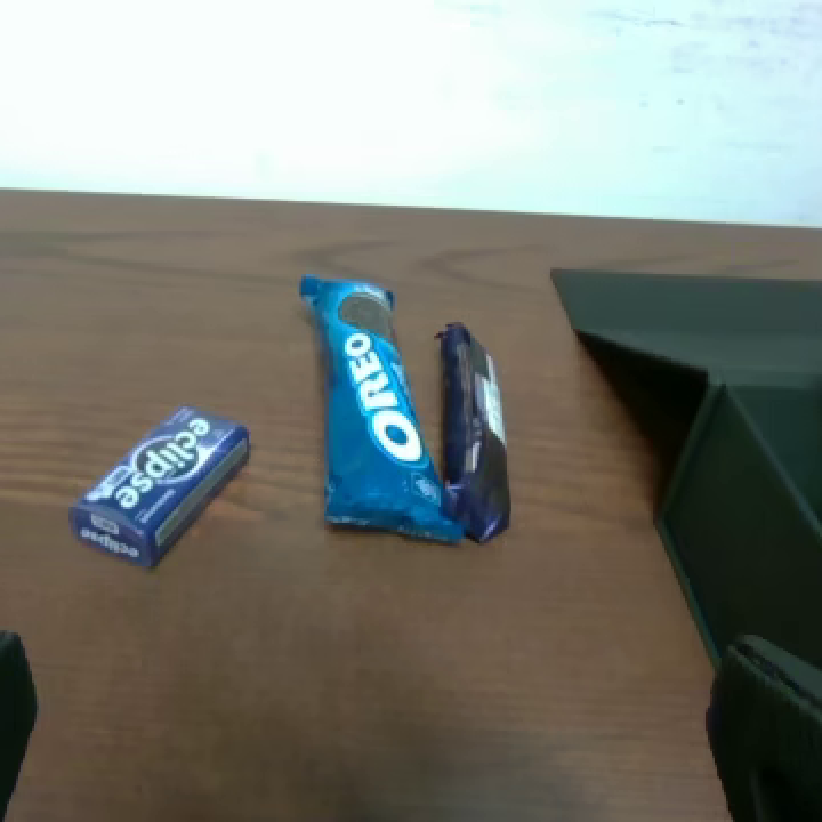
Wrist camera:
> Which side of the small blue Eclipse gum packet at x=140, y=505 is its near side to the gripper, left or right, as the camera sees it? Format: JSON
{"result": "right"}
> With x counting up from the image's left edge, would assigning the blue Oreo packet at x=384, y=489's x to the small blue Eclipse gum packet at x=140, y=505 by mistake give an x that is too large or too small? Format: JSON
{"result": "too large"}
